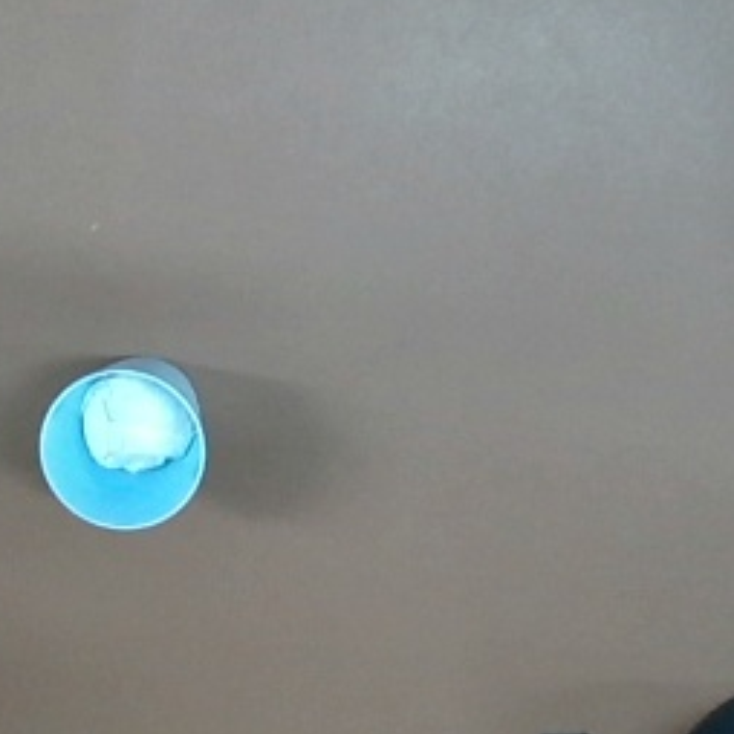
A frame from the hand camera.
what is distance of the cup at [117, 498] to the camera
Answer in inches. 22.1
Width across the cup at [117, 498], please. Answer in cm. 8.2
